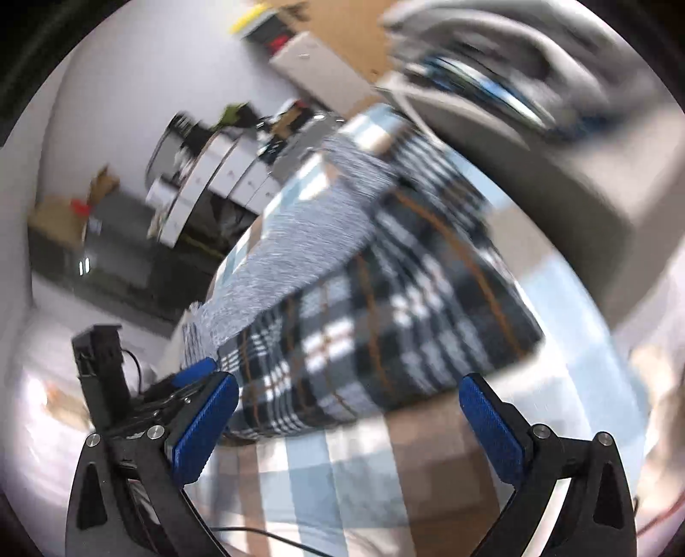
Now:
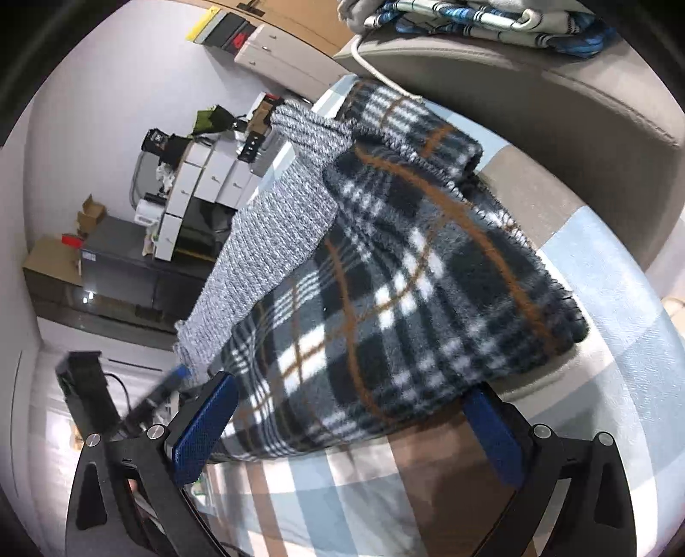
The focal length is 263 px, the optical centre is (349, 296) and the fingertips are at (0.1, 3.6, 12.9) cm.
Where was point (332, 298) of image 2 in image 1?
[359, 299]
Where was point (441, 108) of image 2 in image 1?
[460, 159]
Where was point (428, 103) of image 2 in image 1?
[453, 154]
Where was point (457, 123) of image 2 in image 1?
[473, 178]
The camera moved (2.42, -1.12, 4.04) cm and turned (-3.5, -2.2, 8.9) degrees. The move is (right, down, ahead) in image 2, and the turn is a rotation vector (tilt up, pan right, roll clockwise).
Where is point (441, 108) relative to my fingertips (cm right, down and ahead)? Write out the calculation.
In image 1: (460, 159)
Lens distortion: too large to triangulate
Estimated depth ≈ 15.2 cm
Right of the camera ≈ 6.9 cm
Down from the camera ≈ -14.2 cm
Offset = (right, down, depth) - fingertips = (6.9, -14.2, 15.2) - (0.1, 3.6, 12.9) = (6.8, -17.8, 2.3) cm
Is that point where the fingertips would close? no
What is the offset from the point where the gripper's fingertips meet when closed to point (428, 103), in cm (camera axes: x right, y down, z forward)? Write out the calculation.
In image 1: (453, 154)
Lens distortion: noticeable, but triangulation still works here
Without the rotation = (453, 154) rotated by (3.5, 2.2, -8.9) degrees = (443, 114)
Disparity in x = 443 - 428 = 15 px
Pixels from centre = 443 - 349 = 94 px
Depth = (focal length * move right - pixels from centre * move ahead) / disparity = (263 * 2.42 - 94 * 4.04) / 15 = (636.46 - 379.76) / 15 = 256.7 / 15 = 17.1 cm
Right of the camera ≈ 6.7 cm
Down from the camera ≈ -16.3 cm
Offset = (right, down, depth) - fingertips = (6.7, -16.3, 17.1) - (0.1, 3.6, 12.9) = (6.6, -19.9, 4.2) cm
Is that point where the fingertips would close? no
